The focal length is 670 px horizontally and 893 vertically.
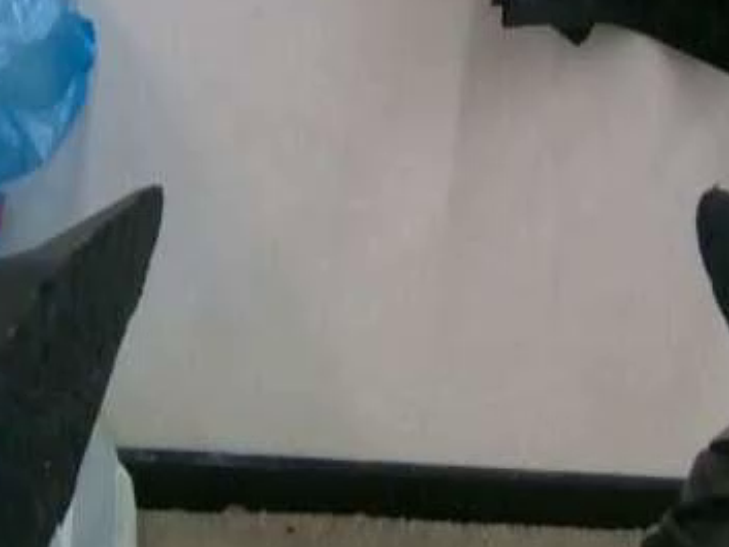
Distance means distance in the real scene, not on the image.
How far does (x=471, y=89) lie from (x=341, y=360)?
0.221m

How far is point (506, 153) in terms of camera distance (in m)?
0.549

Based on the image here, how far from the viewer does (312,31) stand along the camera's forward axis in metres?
0.494

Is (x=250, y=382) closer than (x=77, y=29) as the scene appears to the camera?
No

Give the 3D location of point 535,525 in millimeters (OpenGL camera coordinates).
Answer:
(182, -198, -715)

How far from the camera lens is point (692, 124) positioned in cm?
55.4

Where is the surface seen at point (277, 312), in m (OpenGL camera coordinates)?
(-0.075, -0.025, -0.592)

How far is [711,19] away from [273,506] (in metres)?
0.506

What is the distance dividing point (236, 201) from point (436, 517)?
329 millimetres

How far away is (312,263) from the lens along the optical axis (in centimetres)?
57.6

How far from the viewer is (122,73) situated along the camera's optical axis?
19.47 inches

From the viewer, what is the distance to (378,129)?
1.741 feet

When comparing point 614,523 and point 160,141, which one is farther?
point 614,523

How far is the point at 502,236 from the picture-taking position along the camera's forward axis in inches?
22.88

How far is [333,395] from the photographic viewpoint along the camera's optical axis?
63.5cm

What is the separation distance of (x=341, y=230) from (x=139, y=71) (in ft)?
0.609

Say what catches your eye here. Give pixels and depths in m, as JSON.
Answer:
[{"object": "white wall", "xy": [341, 81], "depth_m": 0.512}]

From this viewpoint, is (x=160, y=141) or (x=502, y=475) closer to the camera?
(x=160, y=141)
